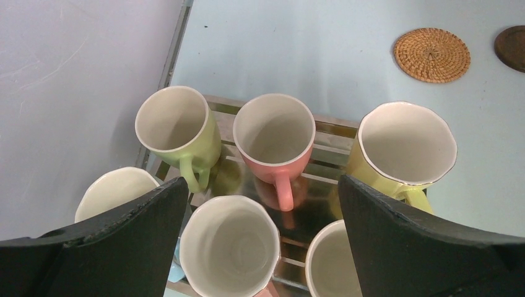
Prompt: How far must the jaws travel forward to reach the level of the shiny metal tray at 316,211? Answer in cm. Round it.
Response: Approx. 7 centimetres.

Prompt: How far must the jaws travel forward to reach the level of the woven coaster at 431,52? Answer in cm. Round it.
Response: Approx. 29 centimetres.

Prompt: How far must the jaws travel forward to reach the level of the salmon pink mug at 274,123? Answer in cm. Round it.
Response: Approx. 14 centimetres.

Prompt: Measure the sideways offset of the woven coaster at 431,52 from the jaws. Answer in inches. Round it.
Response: Just about 10 inches to the right.

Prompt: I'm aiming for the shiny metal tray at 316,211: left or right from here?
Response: Right.

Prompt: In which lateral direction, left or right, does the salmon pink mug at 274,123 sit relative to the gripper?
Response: It's right for the salmon pink mug at 274,123.

